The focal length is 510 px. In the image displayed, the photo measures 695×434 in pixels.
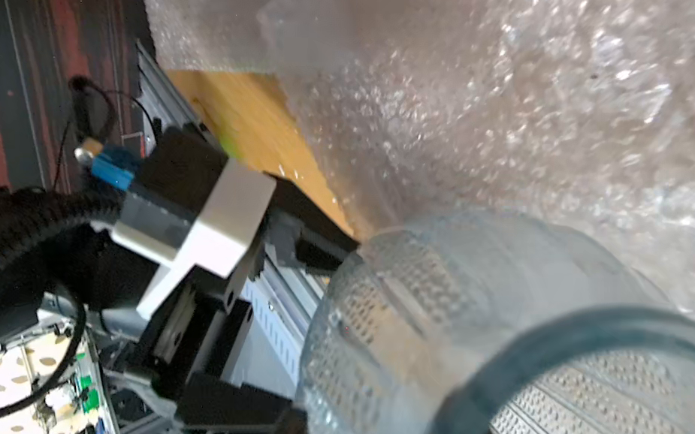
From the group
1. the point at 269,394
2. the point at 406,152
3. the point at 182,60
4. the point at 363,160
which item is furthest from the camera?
the point at 182,60

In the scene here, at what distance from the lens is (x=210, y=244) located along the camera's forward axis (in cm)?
20.2

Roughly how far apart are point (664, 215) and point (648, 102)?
0.116 ft

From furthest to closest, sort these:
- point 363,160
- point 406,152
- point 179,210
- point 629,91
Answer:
1. point 363,160
2. point 406,152
3. point 179,210
4. point 629,91

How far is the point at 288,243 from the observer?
276 millimetres

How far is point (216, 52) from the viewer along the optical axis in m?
0.455

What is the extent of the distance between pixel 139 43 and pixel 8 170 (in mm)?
255

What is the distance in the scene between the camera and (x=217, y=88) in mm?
494

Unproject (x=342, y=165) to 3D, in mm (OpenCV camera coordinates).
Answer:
(-2, -32, 322)

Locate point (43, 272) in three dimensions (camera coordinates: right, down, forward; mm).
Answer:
(-145, 23, 252)

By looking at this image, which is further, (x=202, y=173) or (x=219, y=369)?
(x=219, y=369)

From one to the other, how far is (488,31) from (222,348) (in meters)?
0.195

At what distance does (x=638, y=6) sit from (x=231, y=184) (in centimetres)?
15.9

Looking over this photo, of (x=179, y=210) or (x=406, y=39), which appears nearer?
(x=179, y=210)

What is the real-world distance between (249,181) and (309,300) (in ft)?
0.751

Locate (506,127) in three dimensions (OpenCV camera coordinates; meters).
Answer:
(0.067, -0.036, 0.207)

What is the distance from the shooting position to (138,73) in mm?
758

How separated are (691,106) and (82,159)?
0.237 m

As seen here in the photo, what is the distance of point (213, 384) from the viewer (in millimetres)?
239

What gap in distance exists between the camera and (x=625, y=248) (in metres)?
0.179

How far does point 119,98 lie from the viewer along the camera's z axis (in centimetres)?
76.7

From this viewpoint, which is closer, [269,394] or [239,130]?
[269,394]

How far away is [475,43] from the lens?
209mm
